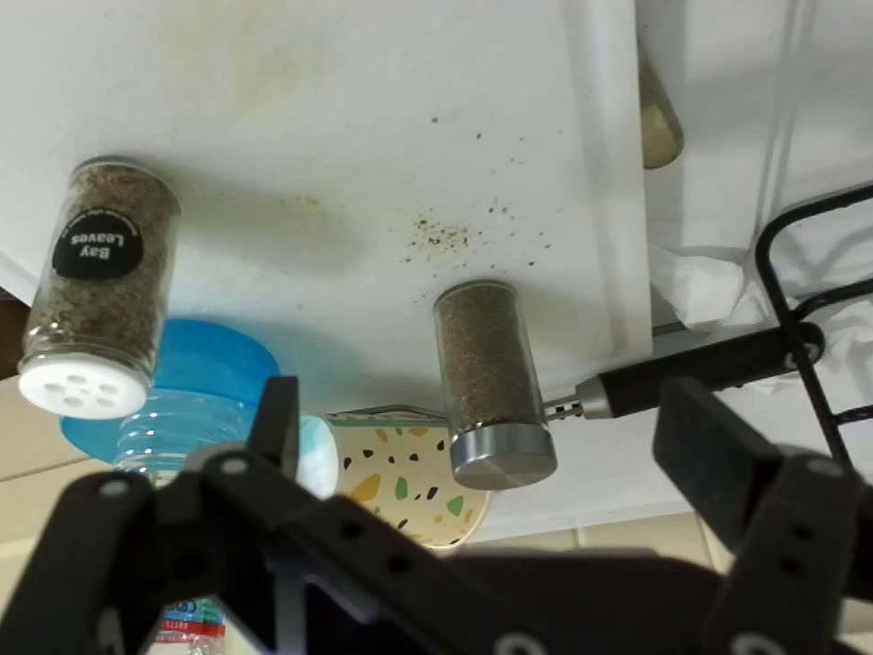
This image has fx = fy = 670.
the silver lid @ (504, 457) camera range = 11 inches
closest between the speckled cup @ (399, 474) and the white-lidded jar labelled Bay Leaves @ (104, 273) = the white-lidded jar labelled Bay Leaves
